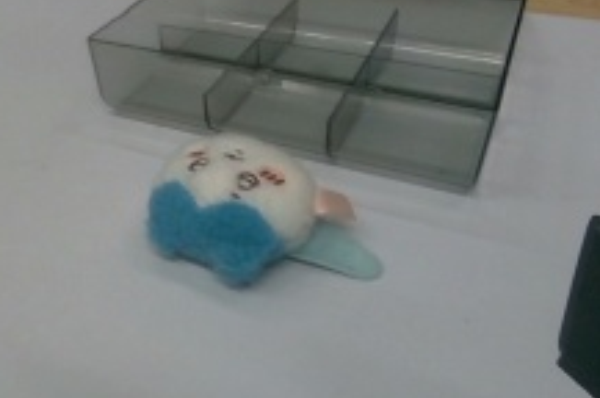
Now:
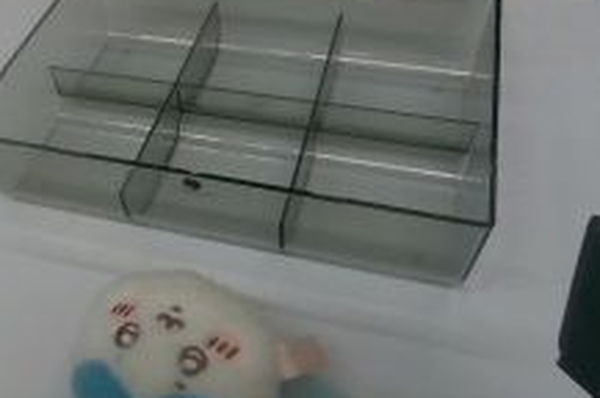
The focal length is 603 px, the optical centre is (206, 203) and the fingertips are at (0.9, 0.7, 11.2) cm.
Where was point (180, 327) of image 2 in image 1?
[240, 161]
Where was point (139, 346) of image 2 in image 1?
[207, 169]
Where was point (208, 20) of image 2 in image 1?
[289, 8]
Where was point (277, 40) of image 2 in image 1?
[344, 32]
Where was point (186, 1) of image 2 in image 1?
out of view
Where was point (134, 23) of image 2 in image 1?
[228, 13]
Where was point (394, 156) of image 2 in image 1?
[429, 106]
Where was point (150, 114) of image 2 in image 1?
[234, 69]
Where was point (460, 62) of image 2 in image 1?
[490, 52]
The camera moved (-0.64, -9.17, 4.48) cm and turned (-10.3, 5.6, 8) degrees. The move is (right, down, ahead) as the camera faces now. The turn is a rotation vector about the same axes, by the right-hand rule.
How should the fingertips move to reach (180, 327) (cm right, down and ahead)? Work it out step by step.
Same point in image 1: (240, 161)
Lens distortion: small
Without the rotation = (240, 161) rotated by (10.3, -5.6, -8) degrees = (167, 49)
Shift in y = 49 - 327 = -278 px
Pixels from centre = 49 - 203 = -154 px
Depth = (focal length × move down - pixels from centre × move ahead) / shift = (603 × (-9.17) - (-154) × 4.48) / (-278) = (-5529.51 - (-689.92)) / (-278) = -4839.59 / (-278) = 17.4 cm
Right of the camera = (x - centre x) × depth / focal length = (180 - 206) × 17.4 / 603 = -0.8 cm
Down from the camera = (y - centre y) × depth / focal length = (327 - 203) × 17.4 / 603 = 3.6 cm
From the fingertips = (right, down, depth) - fingertips = (-0.8, 3.6, 17.4) - (0.9, 0.7, 11.2) = (-1.7, 2.9, 6.2) cm
Between the fingers? no
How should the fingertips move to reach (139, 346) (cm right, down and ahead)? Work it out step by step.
Same point in image 1: (207, 169)
Lens distortion: small
Without the rotation = (207, 169) rotated by (10.3, -5.6, -8) degrees = (134, 62)
Shift in y = 62 - 346 = -284 px
Pixels from centre = 62 - 203 = -141 px
Depth = (focal length × move down - pixels from centre × move ahead) / shift = (603 × (-9.17) - (-141) × 4.48) / (-284) = (-5529.51 - (-631.68)) / (-284) = -4897.83 / (-284) = 17.2 cm
Right of the camera = (x - centre x) × depth / focal length = (139 - 206) × 17.2 / 603 = -1.9 cm
Down from the camera = (y - centre y) × depth / focal length = (346 - 203) × 17.2 / 603 = 4.1 cm
From the fingertips = (right, down, depth) - fingertips = (-1.9, 4.1, 17.2) - (0.9, 0.7, 11.2) = (-2.8, 3.4, 6.0) cm
Between the fingers? no
